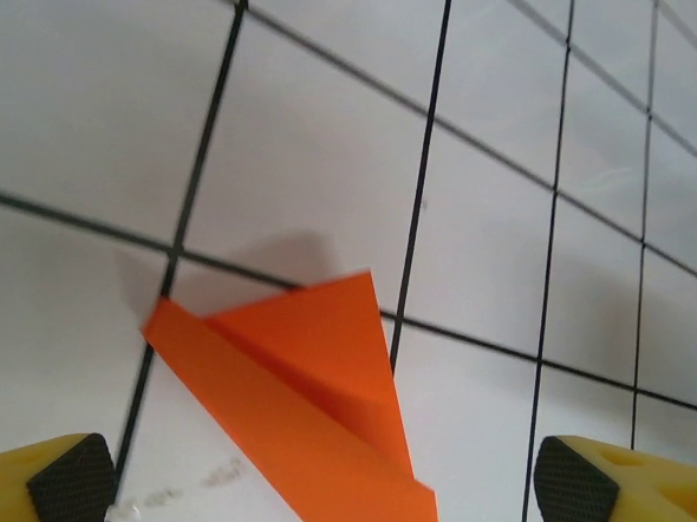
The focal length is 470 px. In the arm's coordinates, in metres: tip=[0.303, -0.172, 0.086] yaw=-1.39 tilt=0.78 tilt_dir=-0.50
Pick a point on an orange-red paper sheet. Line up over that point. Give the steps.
Orange-red paper sheet: at (288, 371)
Where the gripper would land: (213, 414)
Error right in the image ≈ 0.026 m
Error up in the image ≈ 0.013 m
Image right, in the arm's axes = (cos(yaw), sin(yaw)) = (cos(-1.39), sin(-1.39)) = (0.180, -0.984)
Image up, in the arm's axes = (-sin(yaw), cos(yaw)) = (0.984, 0.180)
Move = error right · image right + error up · image up = 0.026 · (0.180, -0.984) + 0.013 · (0.984, 0.180) = (0.017, -0.023) m
New position = tip + move = (0.303, -0.172) + (0.017, -0.023) = (0.320, -0.195) m
Length of the move = √(0.017² + (-0.023)²) = 0.029 m
Already lined up (within 0.02 m)? 0.029 ≥ 0.02, so no
